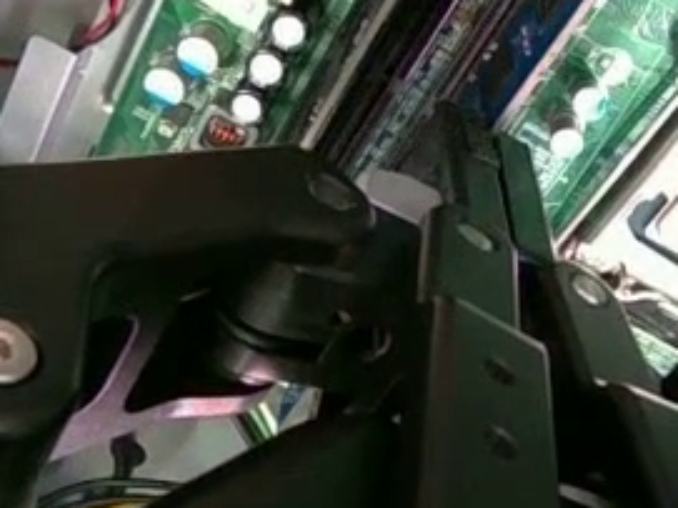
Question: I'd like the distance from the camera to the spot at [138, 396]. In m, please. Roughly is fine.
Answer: about 0.11 meters

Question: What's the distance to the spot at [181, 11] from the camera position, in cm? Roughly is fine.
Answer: about 19 centimeters

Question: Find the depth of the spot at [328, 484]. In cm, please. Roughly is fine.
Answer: about 8 centimeters

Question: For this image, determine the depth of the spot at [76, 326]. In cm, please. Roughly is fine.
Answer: about 8 centimeters

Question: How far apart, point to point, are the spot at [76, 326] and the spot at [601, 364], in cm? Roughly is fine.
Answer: about 6 centimeters

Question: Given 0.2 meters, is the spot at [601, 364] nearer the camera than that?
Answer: yes

